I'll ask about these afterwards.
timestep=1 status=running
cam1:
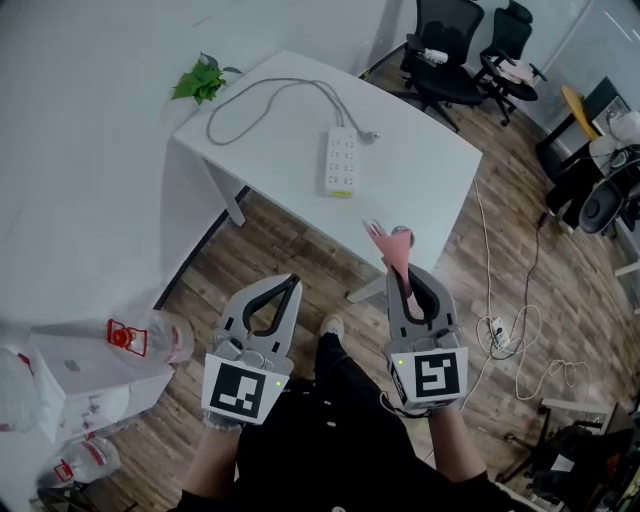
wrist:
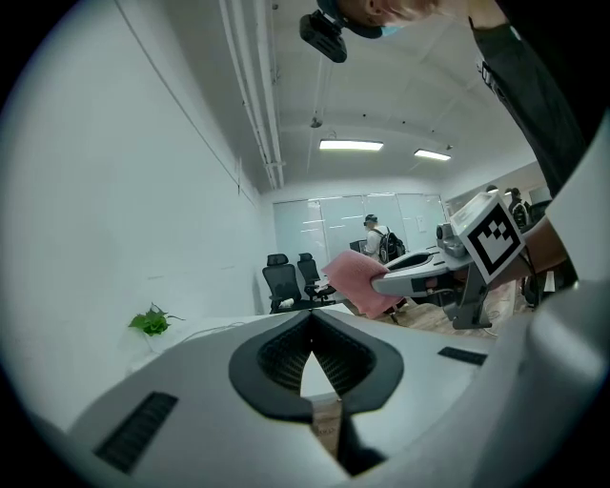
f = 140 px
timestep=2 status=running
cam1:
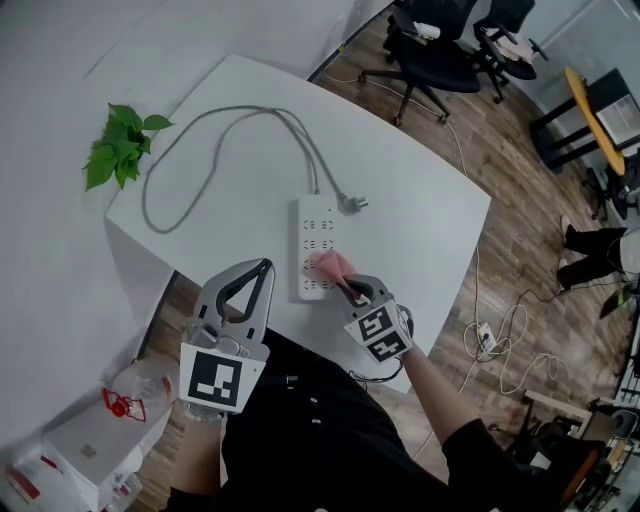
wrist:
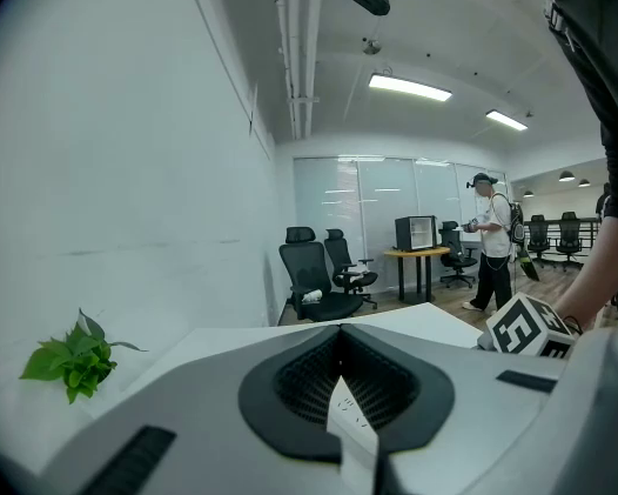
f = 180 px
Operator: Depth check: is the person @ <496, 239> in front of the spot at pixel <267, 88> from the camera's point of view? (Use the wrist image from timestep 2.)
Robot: Yep
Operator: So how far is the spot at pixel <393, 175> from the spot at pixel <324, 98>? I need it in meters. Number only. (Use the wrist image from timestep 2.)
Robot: 1.84
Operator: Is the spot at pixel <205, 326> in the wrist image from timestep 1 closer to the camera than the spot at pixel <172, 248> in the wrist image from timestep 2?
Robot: Nope
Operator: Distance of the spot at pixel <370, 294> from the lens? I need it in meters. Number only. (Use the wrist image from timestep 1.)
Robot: 0.20
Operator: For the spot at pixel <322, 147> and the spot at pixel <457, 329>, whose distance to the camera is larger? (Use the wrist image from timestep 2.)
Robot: spot at pixel <322, 147>
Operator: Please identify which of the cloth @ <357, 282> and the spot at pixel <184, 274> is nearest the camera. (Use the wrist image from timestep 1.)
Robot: cloth @ <357, 282>
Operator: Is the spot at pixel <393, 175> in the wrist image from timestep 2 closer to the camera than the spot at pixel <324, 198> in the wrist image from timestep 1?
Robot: Yep
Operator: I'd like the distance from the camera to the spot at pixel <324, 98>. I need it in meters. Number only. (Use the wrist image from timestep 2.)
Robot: 2.51
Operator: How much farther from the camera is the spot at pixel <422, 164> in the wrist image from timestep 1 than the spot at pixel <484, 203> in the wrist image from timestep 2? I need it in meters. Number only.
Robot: 0.87
